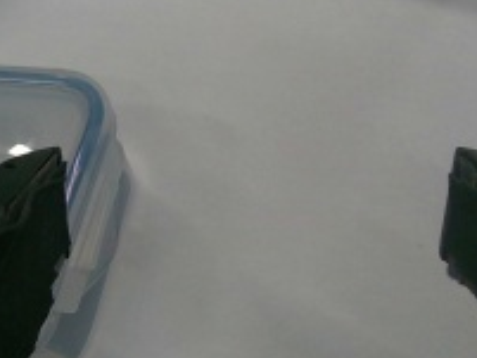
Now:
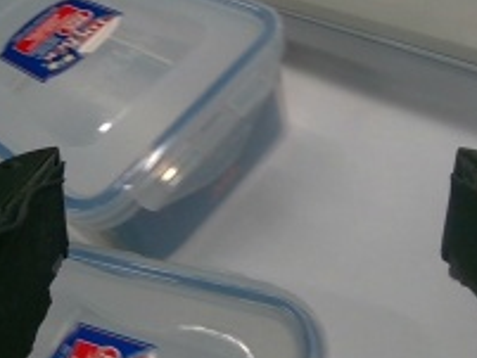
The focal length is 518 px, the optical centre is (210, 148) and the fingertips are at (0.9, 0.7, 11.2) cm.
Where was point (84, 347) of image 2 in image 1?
out of view
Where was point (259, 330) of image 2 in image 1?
[46, 108]
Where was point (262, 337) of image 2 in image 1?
[48, 114]
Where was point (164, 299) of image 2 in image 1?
out of view
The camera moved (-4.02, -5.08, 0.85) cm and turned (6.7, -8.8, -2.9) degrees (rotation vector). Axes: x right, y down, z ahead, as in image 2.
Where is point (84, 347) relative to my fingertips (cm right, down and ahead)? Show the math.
Same point in image 1: out of view, so can't triangulate
Depth by eye ≈ 16.5 cm
Right of the camera = (x - centre x) × depth / focal length = (84 - 210) × 16.5 / 518 = -4.0 cm
Down from the camera = (y - centre y) × depth / focal length = (347 - 148) × 16.5 / 518 = 6.3 cm
From the fingertips = (right, down, depth) - fingertips = (-4.0, 6.3, 16.5) - (0.9, 0.7, 11.2) = (-4.9, 5.6, 5.3) cm
Would the fingertips close on that exact spot? no
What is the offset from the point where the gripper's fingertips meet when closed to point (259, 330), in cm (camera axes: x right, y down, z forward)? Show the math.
Same point in image 1: (46, 108)
Lens distortion: small
Corrected for the turn = (46, 108) rotated by (-6.7, 8.8, 2.9) degrees = (131, 163)
Disparity in y = 163 - 330 = -167 px
Pixels from centre = 163 - 148 = 15 px
Depth = (focal length × move down - pixels from centre × move ahead) / disparity = (518 × (-5.08) - 15 × 0.85) / (-167) = (-2631.44 - 12.75) / (-167) = -2644.19 / (-167) = 15.8 cm
Right of the camera = (x - centre x) × depth / focal length = (259 - 210) × 15.8 / 518 = 1.5 cm
Down from the camera = (y - centre y) × depth / focal length = (330 - 148) × 15.8 / 518 = 5.6 cm
From the fingertips = (right, down, depth) - fingertips = (1.5, 5.6, 15.8) - (0.9, 0.7, 11.2) = (0.6, 4.9, 4.6) cm
Would the fingertips close on that exact spot? no
